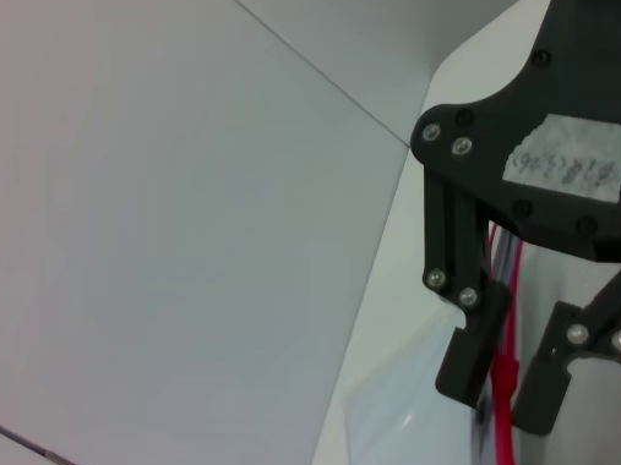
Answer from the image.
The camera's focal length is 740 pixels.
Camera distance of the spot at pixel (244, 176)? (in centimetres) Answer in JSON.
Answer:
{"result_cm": 59.5}
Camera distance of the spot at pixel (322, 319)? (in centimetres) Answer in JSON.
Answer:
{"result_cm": 59.4}
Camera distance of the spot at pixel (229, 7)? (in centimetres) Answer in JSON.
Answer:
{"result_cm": 63.4}
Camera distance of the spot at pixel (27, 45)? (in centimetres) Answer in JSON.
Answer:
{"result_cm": 52.6}
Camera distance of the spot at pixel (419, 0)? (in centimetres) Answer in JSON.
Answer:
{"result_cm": 74.1}
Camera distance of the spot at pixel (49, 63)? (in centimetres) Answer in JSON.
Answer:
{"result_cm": 53.2}
